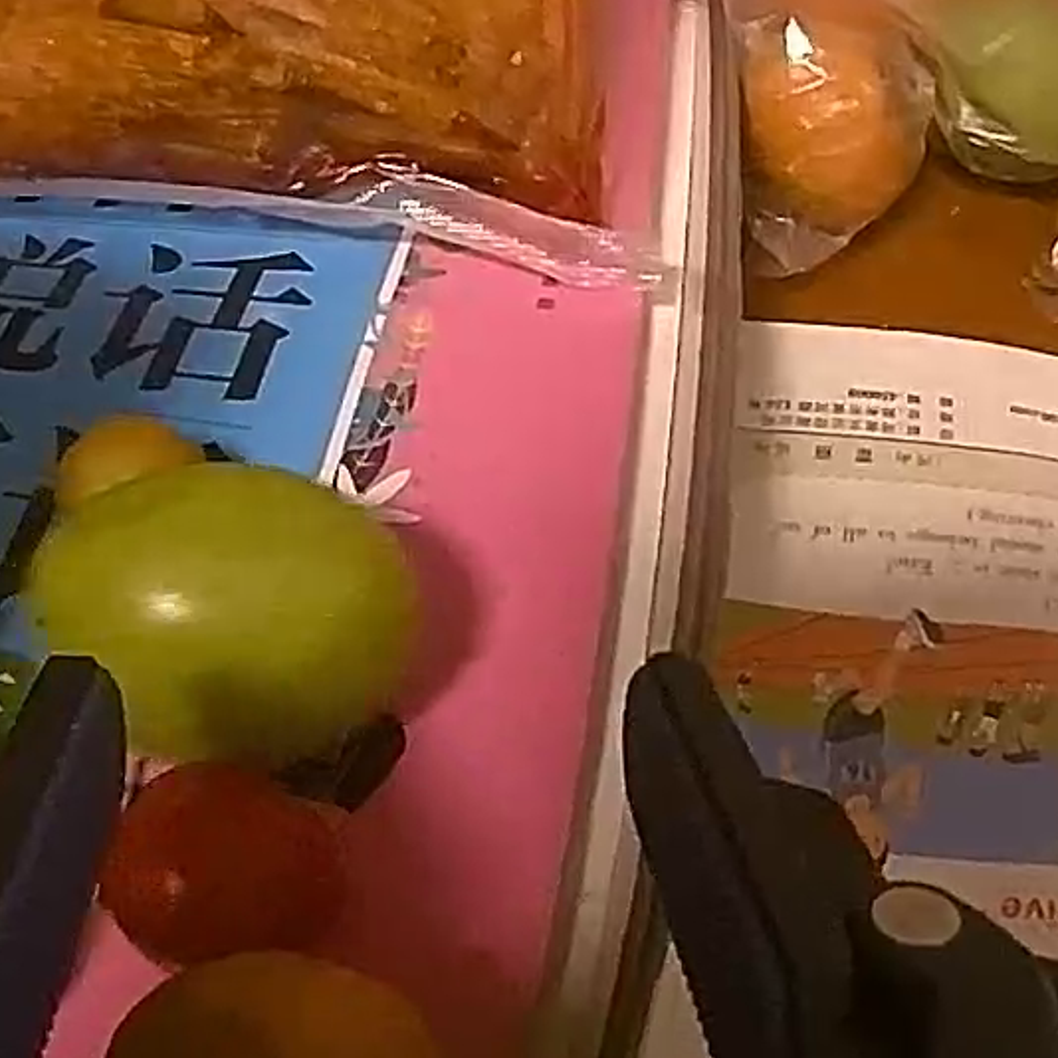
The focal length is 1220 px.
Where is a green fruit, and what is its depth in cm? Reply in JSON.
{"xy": [248, 605], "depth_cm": 14.7}
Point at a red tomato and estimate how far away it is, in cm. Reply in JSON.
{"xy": [214, 864], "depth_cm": 13.4}
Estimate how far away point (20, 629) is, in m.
0.18
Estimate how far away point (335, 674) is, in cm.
14.7
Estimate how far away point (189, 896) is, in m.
0.13
